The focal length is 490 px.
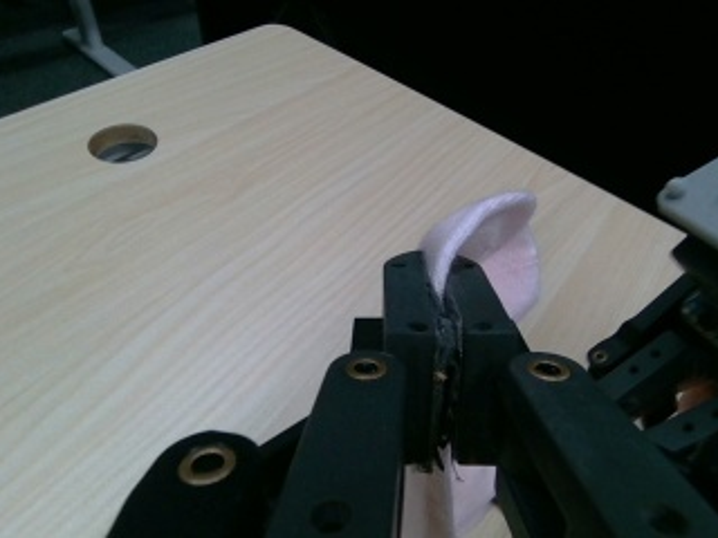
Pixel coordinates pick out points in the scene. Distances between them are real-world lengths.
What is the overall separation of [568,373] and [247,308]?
25.1cm

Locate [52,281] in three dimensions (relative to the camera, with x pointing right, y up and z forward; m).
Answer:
(-0.182, -0.007, 0.300)

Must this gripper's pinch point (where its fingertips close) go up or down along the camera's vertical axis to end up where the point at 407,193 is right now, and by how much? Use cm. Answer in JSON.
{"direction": "up", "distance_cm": 6.7}

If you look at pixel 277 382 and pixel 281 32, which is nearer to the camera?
pixel 277 382

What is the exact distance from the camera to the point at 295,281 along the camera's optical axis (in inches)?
12.52

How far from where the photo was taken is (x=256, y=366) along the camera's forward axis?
0.277 meters

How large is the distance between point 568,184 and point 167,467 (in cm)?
42.7

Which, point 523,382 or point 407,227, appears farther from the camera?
point 407,227

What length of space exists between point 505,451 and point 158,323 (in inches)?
9.94

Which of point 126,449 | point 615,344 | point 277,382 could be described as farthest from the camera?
point 277,382

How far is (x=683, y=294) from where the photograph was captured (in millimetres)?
182

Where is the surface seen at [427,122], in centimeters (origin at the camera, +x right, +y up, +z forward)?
(6.5, 13.8, 45.6)

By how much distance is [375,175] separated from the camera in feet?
1.296

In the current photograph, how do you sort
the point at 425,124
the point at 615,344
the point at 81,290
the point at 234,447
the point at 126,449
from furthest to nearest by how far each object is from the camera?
the point at 425,124 > the point at 81,290 > the point at 126,449 > the point at 615,344 > the point at 234,447

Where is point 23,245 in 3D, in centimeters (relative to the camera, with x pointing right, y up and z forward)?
(-20.9, 1.5, 31.4)

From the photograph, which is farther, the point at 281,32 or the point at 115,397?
the point at 281,32

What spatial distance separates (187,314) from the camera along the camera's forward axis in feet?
0.963

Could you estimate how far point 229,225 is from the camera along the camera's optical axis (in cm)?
34.3

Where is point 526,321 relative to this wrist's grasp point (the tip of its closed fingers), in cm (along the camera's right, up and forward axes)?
(9.5, -2.7, 20.3)

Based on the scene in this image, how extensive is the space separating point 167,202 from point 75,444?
17.2 centimetres

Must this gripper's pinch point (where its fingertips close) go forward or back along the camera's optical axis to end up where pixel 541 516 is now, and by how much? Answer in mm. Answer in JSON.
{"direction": "back", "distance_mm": 48}

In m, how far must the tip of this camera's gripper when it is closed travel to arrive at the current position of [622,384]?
0.114

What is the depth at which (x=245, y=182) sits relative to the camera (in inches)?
14.68

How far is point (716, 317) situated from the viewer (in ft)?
0.546

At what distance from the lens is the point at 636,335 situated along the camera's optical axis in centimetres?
18.8

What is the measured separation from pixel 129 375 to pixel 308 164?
0.208 metres

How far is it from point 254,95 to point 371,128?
0.369 feet
